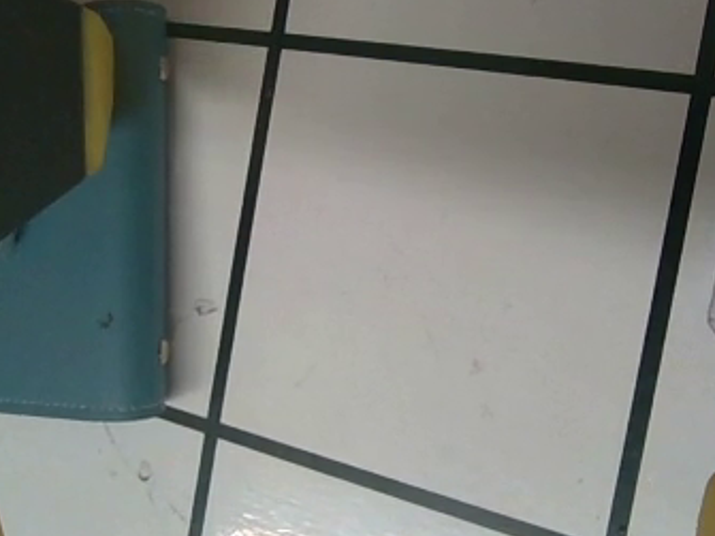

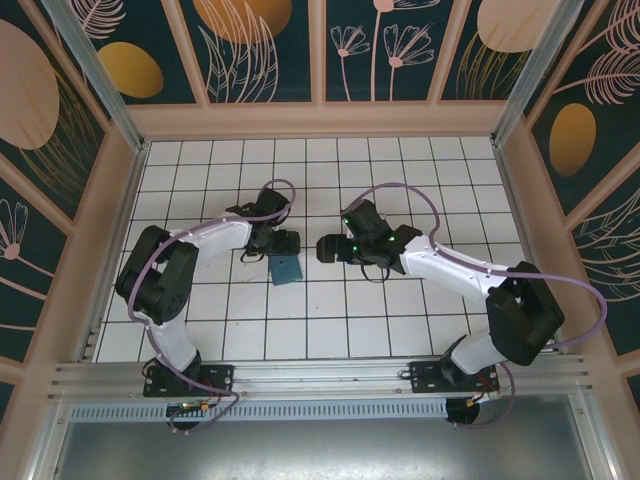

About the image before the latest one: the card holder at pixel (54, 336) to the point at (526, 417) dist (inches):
4.7
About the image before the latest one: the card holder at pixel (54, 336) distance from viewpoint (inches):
8.4
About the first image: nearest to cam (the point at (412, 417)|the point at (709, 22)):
point at (709, 22)
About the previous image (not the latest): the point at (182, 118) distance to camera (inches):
8.6
